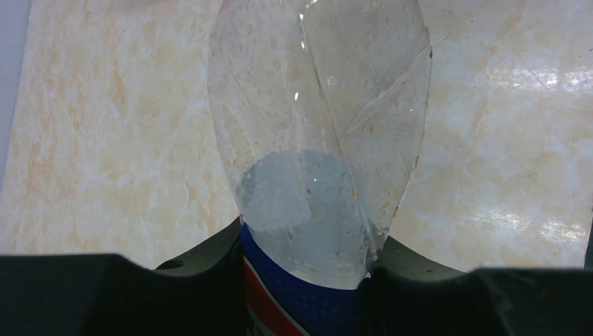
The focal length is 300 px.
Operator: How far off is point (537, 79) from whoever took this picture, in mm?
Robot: 187 mm
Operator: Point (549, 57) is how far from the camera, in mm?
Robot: 185 mm
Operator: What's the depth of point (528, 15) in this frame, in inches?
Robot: 7.5 in
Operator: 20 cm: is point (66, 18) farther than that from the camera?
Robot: Yep
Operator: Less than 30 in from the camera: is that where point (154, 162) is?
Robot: Yep
